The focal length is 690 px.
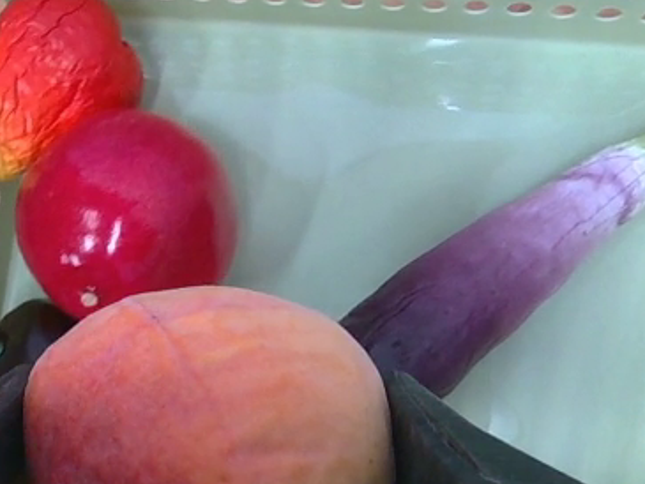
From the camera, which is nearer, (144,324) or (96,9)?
(144,324)

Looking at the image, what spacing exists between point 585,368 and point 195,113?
182 mm

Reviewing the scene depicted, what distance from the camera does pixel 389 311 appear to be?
9.12 inches

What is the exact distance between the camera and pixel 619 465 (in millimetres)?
256

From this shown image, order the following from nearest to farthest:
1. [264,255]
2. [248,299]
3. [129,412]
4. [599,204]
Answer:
1. [129,412]
2. [248,299]
3. [599,204]
4. [264,255]

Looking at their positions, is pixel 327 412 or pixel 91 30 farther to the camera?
pixel 91 30

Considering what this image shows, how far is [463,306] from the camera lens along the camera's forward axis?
22.8cm

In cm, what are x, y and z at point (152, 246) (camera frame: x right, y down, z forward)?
(-5.4, 0.1, 21.5)

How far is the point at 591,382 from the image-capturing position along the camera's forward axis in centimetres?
26.1

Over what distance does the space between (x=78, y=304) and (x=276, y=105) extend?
0.119 meters

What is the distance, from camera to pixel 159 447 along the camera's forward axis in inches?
4.05

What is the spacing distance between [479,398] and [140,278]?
13.5 centimetres

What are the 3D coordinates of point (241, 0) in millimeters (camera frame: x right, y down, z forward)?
(-32, -93, 273)

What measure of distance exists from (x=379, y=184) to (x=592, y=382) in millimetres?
108

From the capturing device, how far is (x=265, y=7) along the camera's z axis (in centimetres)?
27.5

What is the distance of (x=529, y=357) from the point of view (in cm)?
26.4

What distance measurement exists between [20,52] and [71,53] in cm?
1.8

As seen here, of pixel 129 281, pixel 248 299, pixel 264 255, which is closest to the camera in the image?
pixel 248 299

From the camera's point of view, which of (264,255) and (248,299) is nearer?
(248,299)

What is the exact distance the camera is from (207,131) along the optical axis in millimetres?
287

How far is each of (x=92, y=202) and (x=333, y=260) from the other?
10.1 centimetres

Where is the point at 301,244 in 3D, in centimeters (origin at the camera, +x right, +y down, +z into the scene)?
(-0.9, 0.1, 27.8)

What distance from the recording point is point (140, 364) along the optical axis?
0.360ft
